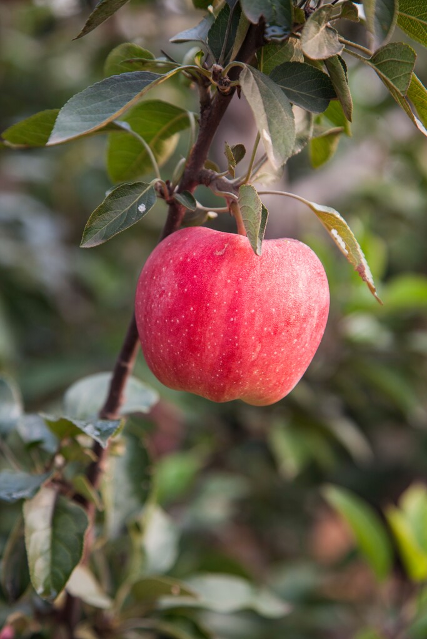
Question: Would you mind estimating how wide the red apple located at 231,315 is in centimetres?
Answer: 7.7

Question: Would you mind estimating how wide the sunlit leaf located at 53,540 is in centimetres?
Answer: 2.6

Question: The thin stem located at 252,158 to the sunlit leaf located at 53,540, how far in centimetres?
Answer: 19.2

